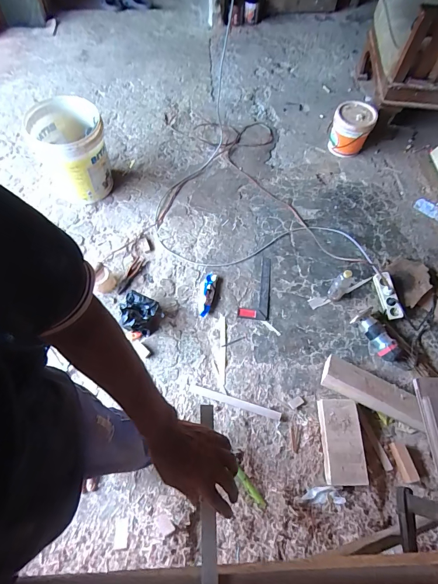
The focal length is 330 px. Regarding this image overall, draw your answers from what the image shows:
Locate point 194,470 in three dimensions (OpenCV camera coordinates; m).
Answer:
(-0.036, 0.256, 0.479)

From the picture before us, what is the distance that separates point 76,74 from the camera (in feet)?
6.337

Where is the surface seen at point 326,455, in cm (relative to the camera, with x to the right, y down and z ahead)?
(35.5, 54.3, 110.9)

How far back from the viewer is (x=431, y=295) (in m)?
1.387

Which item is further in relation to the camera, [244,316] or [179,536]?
[244,316]

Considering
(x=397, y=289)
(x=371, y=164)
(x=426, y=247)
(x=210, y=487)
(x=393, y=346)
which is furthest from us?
(x=371, y=164)

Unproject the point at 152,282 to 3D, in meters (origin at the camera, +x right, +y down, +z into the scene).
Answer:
(-0.289, -0.039, 1.447)

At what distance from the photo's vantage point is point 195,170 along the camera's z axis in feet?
5.561

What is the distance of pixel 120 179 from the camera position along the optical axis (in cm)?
171.1

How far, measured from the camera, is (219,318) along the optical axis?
136.8cm

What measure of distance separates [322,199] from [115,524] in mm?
1554

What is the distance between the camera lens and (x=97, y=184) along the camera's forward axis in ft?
5.167

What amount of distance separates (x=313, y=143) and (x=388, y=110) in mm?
394

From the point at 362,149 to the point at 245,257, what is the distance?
945 millimetres

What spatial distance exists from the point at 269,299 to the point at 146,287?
0.526 m

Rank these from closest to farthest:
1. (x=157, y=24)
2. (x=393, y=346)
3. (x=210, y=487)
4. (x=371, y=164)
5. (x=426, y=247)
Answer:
(x=210, y=487) < (x=393, y=346) < (x=426, y=247) < (x=371, y=164) < (x=157, y=24)

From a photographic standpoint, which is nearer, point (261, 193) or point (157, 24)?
point (261, 193)

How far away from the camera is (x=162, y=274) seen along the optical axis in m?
1.457

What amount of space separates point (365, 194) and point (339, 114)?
41.1 cm

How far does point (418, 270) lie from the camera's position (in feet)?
4.663

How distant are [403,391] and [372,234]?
2.351 feet

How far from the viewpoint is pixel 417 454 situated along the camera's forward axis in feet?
3.743

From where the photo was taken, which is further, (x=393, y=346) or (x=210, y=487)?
(x=393, y=346)
